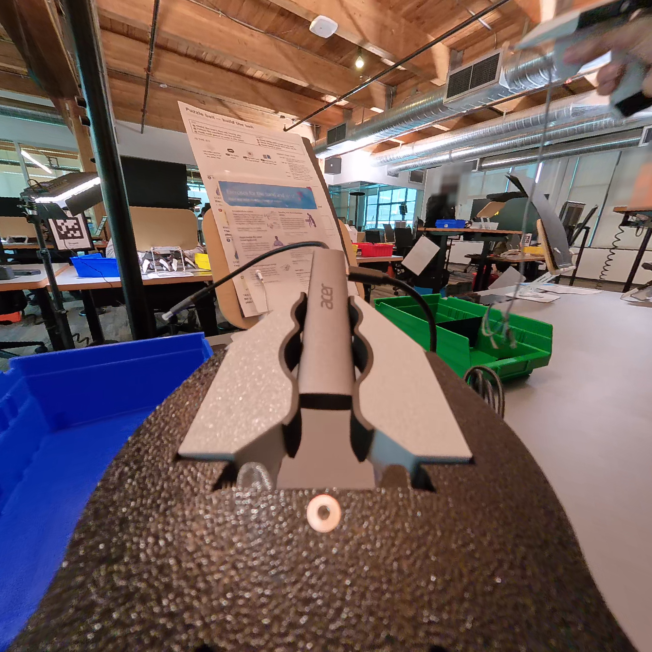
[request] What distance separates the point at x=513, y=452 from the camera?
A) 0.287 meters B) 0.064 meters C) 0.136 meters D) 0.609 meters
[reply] B
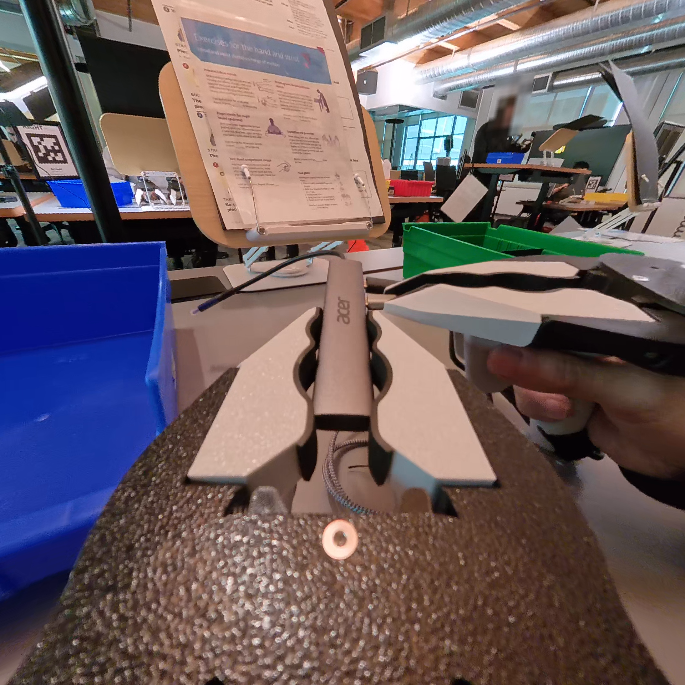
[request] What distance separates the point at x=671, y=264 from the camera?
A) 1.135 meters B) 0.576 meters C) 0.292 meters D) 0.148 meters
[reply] D
